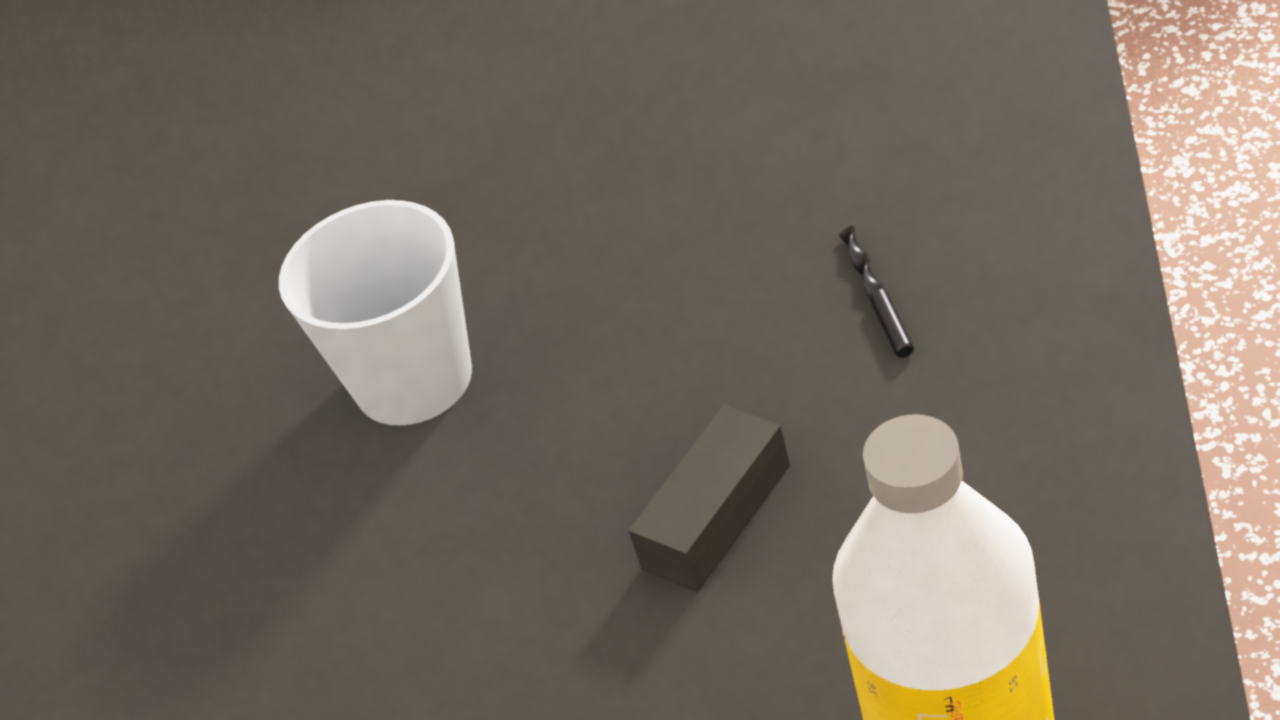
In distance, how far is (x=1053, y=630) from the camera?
903 millimetres

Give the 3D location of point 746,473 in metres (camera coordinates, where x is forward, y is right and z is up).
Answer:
(0.958, 0.045, -0.048)

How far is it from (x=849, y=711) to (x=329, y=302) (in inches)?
12.76

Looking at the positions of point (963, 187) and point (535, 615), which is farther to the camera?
point (963, 187)

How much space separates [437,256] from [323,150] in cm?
18.9

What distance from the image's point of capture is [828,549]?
3.132 feet

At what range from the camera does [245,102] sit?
1.251 meters

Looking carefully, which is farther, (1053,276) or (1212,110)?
(1212,110)

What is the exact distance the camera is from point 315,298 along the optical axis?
3.435ft

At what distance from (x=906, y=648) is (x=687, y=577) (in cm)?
22.3

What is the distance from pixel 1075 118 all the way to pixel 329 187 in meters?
0.385

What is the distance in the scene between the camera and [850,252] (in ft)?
3.491

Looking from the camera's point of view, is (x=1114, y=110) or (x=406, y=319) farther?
(x=1114, y=110)

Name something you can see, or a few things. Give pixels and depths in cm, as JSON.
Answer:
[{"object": "bottle", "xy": [938, 590], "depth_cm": 72.5}]

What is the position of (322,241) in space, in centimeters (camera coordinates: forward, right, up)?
(104.6, -14.7, 5.5)

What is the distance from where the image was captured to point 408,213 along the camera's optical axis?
3.419 ft

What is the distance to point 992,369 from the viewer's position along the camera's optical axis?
1.005 metres

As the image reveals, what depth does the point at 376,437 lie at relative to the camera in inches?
41.49
